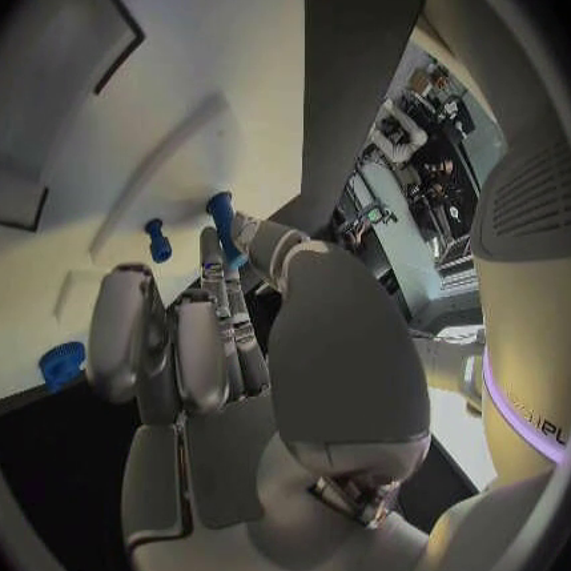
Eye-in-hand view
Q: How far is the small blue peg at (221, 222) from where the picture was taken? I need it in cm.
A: 11.8 cm
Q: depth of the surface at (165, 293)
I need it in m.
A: 0.193 m
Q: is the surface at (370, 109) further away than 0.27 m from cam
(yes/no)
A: No
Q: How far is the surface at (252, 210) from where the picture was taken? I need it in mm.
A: 180 mm
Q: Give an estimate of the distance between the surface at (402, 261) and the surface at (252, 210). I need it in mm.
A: 3208 mm
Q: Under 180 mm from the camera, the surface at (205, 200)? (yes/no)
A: Yes
